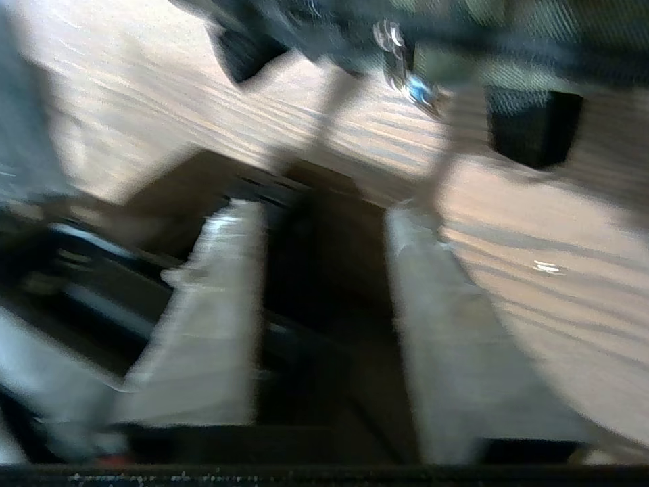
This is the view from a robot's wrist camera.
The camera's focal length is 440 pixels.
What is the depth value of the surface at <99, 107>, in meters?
0.490 meters.

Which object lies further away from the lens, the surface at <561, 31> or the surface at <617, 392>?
The surface at <617, 392>.

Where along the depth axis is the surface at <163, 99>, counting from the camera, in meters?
0.447 meters.

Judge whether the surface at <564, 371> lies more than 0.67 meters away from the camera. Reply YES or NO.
NO.

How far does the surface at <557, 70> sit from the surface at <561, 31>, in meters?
0.014 meters.

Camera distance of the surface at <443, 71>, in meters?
0.188 meters.

